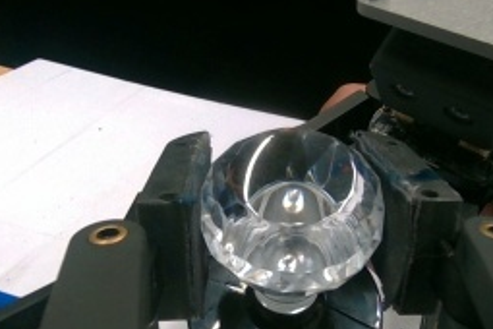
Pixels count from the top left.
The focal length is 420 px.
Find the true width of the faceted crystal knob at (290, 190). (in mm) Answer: 40 millimeters
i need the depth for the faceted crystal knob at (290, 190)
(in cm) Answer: 9.6 centimeters
